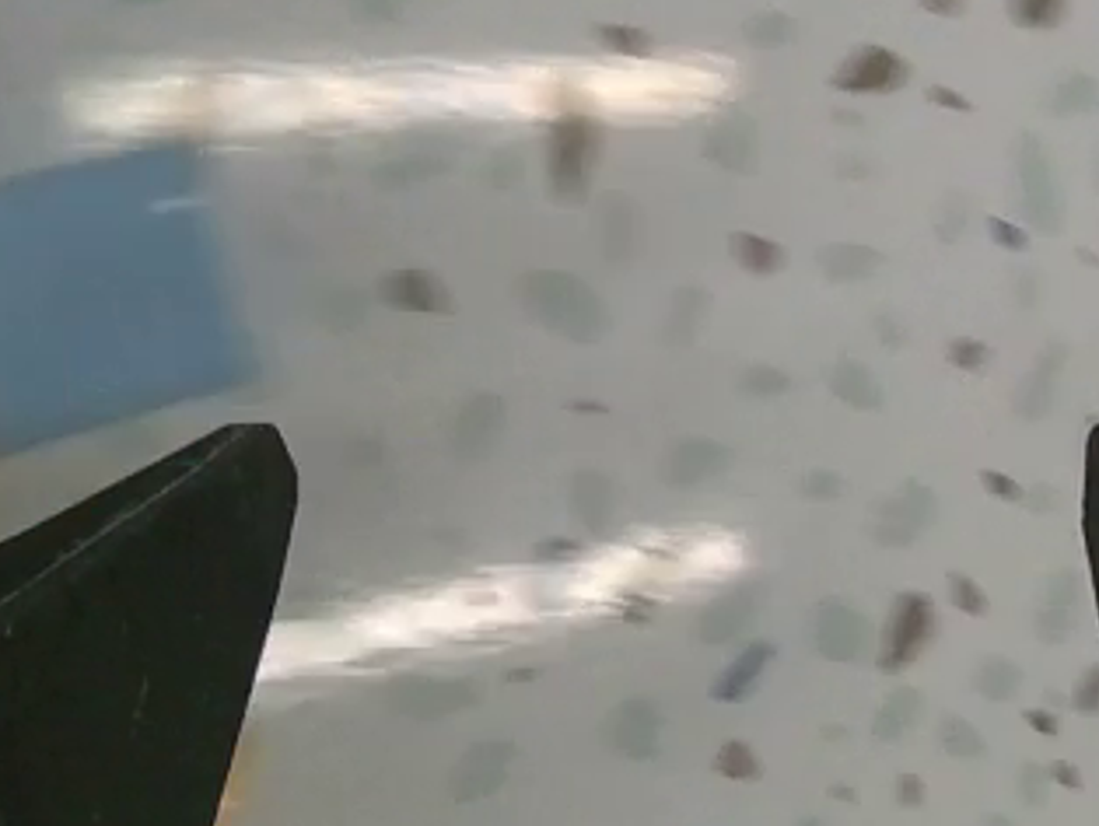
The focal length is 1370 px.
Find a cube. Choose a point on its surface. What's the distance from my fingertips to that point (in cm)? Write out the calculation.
Where the fingertips would meet: pixel (681, 450), depth ≈ 14.8 cm
Cube: pixel (71, 281), depth ≈ 20.7 cm
Ahead = object depth - fingertip depth = 20.7 - 14.8 = 5.9 cm
Right of the fingertips ≈ -9.7 cm
Down from the fingertips ≈ -1.6 cm
Total distance = √(ahead² + right² + down²) = √(5.9² + (-9.7)² + (-1.6)²) = 11.5 cm
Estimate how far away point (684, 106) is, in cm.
29.4
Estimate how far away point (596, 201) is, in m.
0.284
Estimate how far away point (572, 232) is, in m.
0.281
